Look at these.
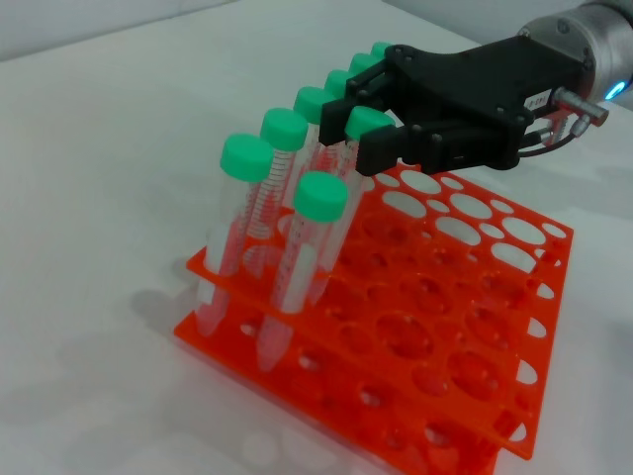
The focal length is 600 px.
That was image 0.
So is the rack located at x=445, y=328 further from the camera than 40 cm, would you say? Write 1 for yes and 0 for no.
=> 0
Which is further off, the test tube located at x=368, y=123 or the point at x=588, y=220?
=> The point at x=588, y=220 is the farther one.
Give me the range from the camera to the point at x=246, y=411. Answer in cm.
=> Maybe 28.3 cm.
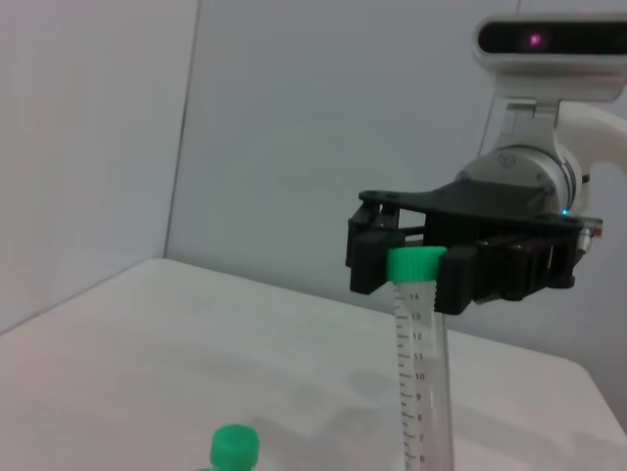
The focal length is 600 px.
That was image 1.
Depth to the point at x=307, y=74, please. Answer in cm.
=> I'd say 75.3 cm.
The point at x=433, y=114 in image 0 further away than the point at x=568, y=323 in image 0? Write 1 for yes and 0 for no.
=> 0
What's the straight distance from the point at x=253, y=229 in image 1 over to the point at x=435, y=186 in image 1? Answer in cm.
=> Approximately 24.8 cm.
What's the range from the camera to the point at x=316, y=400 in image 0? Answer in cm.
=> Estimated at 28.9 cm.
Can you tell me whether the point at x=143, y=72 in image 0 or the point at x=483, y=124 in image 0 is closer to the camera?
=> It looks like the point at x=483, y=124 in image 0 is nearer.
